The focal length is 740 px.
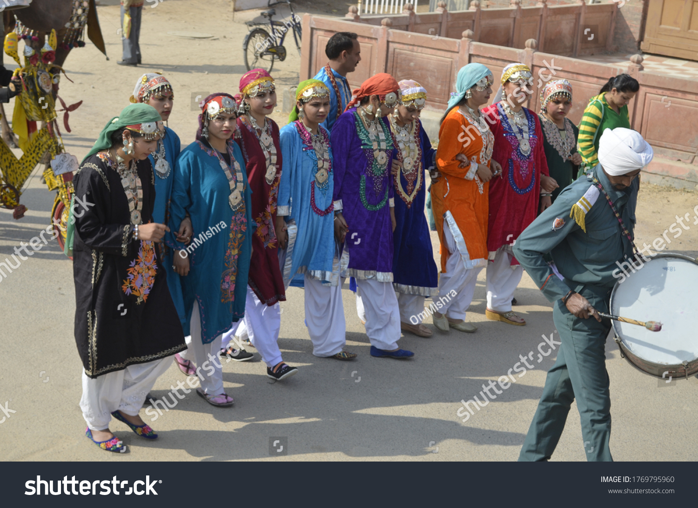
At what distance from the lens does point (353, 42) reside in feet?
19.2

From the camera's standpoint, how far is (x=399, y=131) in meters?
5.23

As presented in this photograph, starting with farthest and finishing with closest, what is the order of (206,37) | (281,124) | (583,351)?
1. (206,37)
2. (281,124)
3. (583,351)

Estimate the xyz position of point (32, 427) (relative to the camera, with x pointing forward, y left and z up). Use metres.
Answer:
(4.11, 1.76, -0.97)

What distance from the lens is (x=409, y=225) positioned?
538cm

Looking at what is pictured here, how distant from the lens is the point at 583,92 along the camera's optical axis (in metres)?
9.72

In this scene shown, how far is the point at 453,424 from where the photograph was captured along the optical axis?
14.7 feet

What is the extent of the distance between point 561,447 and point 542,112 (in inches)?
112

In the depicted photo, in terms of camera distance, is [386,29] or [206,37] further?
[206,37]

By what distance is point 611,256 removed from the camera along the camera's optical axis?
3.56 metres

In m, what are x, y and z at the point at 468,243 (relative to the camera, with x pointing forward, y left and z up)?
(5.45, -0.88, 0.08)

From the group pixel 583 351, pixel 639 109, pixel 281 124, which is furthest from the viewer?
pixel 281 124

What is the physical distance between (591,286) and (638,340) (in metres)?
0.33

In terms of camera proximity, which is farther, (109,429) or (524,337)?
(524,337)

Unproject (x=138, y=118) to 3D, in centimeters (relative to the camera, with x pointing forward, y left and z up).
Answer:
(367, 104, 67)

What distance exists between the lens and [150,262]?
12.7 ft

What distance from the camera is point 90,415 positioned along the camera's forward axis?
12.8ft

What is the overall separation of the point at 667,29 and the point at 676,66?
1.22m

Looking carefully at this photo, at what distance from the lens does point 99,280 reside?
3736 millimetres

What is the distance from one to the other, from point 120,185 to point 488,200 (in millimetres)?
3010

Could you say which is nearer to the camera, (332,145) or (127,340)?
(127,340)

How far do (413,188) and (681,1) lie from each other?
42.3ft

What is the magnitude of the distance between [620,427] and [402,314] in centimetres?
178
